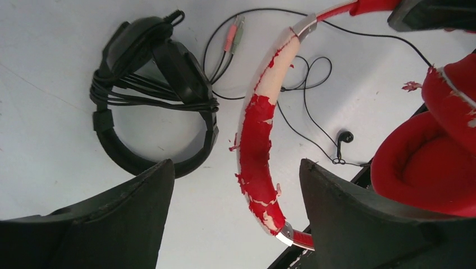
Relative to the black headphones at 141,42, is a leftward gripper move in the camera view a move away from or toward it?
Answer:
Toward
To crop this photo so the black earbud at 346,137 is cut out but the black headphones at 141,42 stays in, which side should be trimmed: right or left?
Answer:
Right
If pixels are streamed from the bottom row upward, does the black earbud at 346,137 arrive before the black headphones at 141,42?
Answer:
Yes
